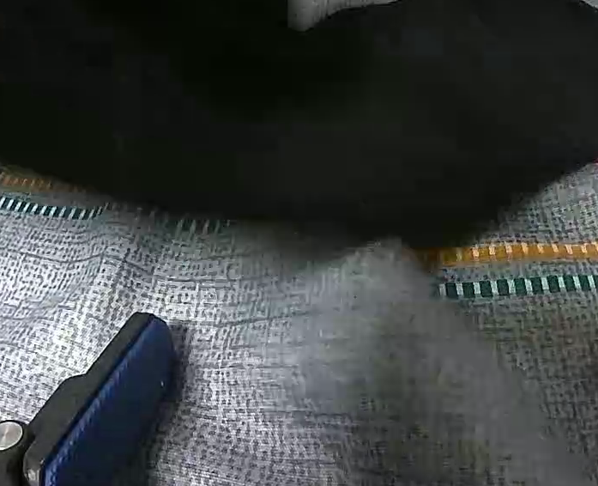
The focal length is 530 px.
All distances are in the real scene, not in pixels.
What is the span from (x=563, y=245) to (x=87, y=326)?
0.388ft

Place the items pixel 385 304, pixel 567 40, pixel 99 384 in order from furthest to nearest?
pixel 567 40, pixel 385 304, pixel 99 384

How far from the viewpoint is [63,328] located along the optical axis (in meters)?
0.12

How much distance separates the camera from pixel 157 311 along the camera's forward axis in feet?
0.41

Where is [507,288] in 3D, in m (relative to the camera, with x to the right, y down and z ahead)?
(0.047, 0.011, 0.114)

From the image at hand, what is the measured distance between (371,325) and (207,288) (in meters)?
0.04

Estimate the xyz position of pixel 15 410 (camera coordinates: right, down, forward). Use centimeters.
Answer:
(-6.9, 4.2, 11.1)

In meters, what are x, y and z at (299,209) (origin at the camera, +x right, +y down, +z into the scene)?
(0.000, -0.008, 0.133)

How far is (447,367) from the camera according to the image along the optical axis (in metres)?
0.10

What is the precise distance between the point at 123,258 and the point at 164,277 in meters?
0.01

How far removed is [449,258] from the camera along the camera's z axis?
0.12 m

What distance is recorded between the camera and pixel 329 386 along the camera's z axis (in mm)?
104

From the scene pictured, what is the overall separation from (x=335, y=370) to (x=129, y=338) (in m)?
0.04

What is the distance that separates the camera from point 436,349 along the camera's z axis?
104 millimetres

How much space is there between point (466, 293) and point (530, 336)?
1.8 cm

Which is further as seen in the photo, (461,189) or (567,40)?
(567,40)

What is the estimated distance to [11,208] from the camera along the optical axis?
152 mm

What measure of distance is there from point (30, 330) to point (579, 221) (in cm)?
14.4

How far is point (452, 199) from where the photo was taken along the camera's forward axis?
130 mm

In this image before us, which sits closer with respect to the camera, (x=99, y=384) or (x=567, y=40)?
(x=99, y=384)

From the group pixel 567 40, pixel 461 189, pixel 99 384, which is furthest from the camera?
pixel 567 40

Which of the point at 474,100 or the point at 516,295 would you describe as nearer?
the point at 516,295

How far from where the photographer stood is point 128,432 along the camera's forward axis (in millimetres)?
92
